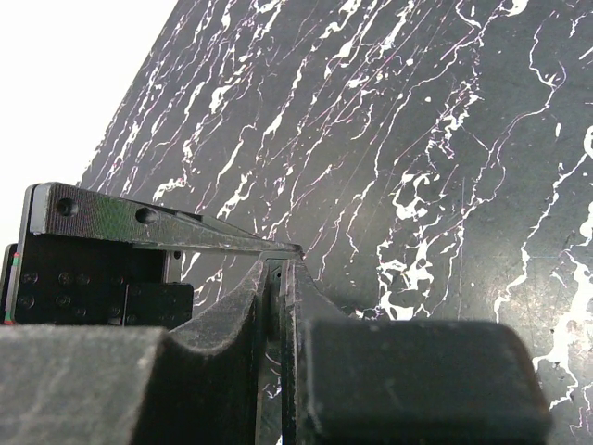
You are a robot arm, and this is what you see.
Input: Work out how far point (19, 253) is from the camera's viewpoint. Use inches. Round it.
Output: Estimated at 6 inches.
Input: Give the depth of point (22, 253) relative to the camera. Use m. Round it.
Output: Maybe 0.15 meters.
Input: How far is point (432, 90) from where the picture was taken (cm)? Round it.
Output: 32 centimeters, roughly.
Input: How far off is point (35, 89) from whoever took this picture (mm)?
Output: Depth: 572 millimeters.
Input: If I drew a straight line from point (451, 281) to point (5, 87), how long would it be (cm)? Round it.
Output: It's about 67 centimeters.
